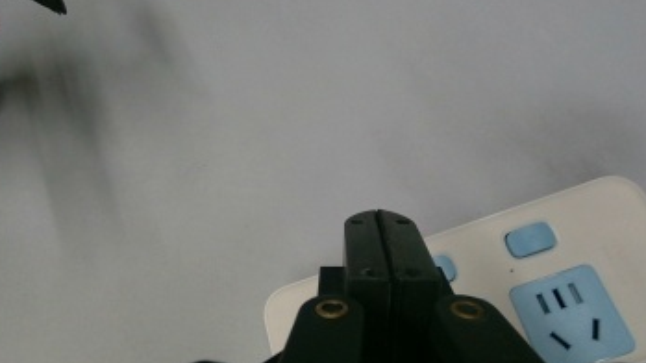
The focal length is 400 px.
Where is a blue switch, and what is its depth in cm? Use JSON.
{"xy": [530, 239], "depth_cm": 16.2}
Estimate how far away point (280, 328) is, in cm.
17.2
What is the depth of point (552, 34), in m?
0.23
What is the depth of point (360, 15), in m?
0.26
